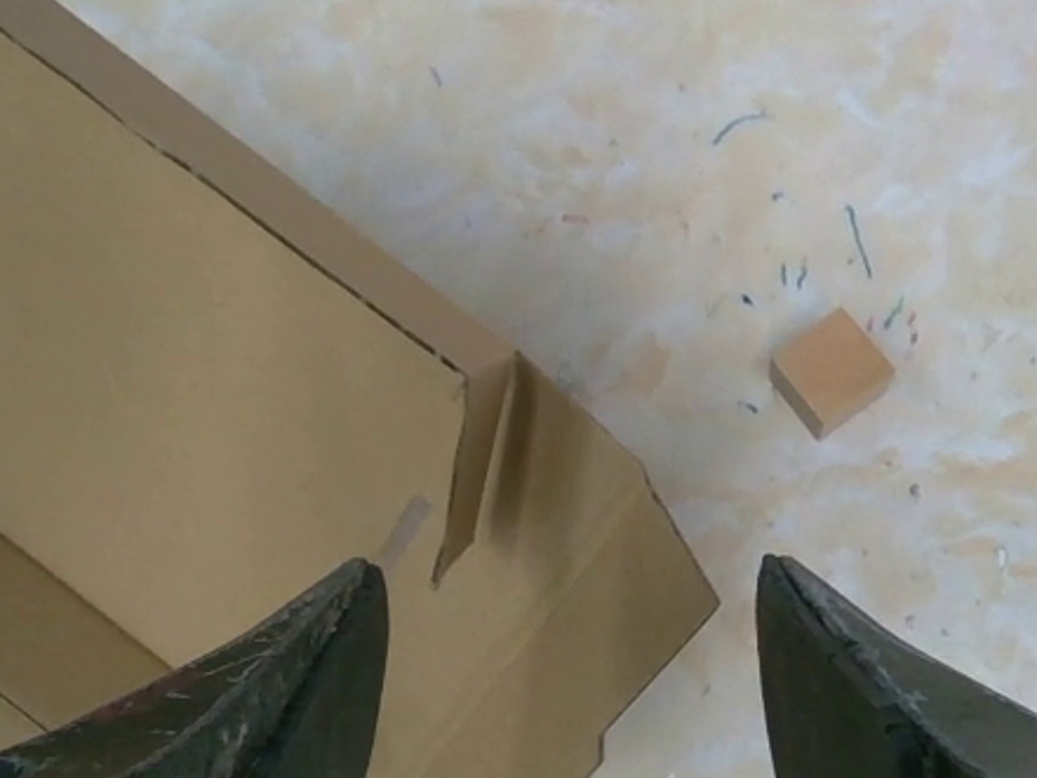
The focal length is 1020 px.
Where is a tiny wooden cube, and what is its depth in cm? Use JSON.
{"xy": [828, 365], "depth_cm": 28.2}
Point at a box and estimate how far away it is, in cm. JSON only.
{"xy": [34, 389], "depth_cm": 23.4}
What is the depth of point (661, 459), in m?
0.31
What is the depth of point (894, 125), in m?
0.32
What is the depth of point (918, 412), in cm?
30.1
